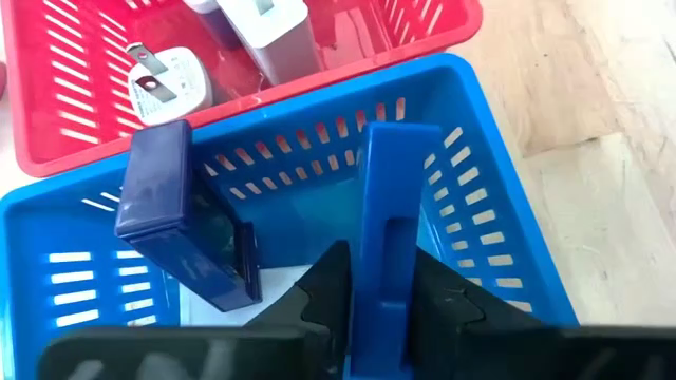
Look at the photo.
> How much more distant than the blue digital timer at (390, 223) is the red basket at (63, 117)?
From the viewpoint, the red basket at (63, 117) is farther than the blue digital timer at (390, 223) by approximately 5.0cm.
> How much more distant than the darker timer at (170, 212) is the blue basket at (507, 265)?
From the viewpoint, the blue basket at (507, 265) is farther than the darker timer at (170, 212) by approximately 2.5cm.
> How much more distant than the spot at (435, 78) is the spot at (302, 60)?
From the viewpoint, the spot at (302, 60) is farther than the spot at (435, 78) by approximately 2.6cm.
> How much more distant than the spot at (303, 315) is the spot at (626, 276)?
From the viewpoint, the spot at (626, 276) is farther than the spot at (303, 315) by approximately 7.6cm.
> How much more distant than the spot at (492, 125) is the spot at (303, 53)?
From the viewpoint, the spot at (303, 53) is farther than the spot at (492, 125) by approximately 3.3cm.
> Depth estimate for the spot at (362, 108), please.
From where the picture was taken, the spot at (362, 108) is about 10.9cm away.
